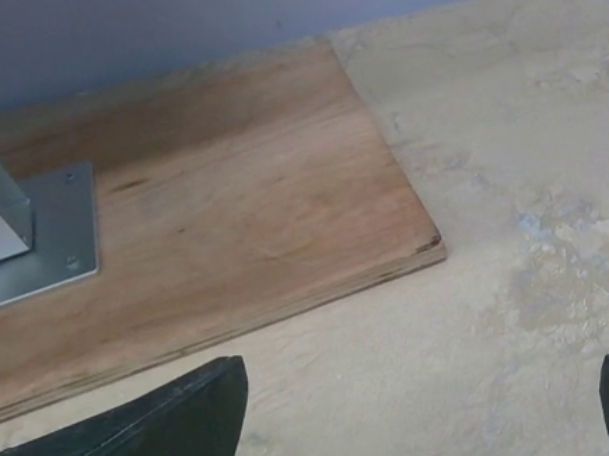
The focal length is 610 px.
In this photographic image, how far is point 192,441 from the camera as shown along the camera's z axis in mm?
117

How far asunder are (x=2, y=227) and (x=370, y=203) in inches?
7.28

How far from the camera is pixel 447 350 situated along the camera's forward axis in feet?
0.879

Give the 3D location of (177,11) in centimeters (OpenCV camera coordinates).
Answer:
(-9.0, -15.9, 48.6)

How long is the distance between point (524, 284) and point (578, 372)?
0.176 feet

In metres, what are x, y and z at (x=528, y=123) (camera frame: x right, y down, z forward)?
(0.138, -0.066, 0.364)

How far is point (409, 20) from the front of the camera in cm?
48.2

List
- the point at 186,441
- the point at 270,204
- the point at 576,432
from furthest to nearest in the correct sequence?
the point at 270,204 > the point at 576,432 > the point at 186,441

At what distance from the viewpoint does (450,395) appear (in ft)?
0.829

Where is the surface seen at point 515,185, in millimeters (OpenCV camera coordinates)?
(119, -25, 330)

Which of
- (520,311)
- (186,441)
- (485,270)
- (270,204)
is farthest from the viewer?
(270,204)

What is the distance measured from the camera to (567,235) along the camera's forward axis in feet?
0.973

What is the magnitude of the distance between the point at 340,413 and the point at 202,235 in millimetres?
131

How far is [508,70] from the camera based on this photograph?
40.6 cm

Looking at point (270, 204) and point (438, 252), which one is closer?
point (438, 252)

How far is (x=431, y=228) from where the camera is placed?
306 millimetres

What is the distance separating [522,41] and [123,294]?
1.036 ft

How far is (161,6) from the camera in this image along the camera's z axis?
0.482 metres

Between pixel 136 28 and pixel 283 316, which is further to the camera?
pixel 136 28

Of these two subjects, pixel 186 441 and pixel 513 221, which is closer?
pixel 186 441

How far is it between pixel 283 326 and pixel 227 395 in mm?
165

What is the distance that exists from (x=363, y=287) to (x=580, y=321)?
106mm

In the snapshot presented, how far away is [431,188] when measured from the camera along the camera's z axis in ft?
1.129
